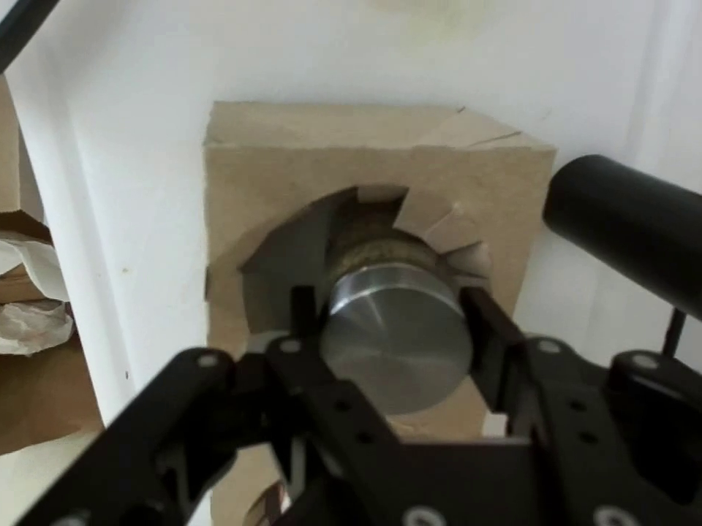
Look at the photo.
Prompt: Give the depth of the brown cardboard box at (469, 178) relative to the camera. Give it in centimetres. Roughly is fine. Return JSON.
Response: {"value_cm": 16}

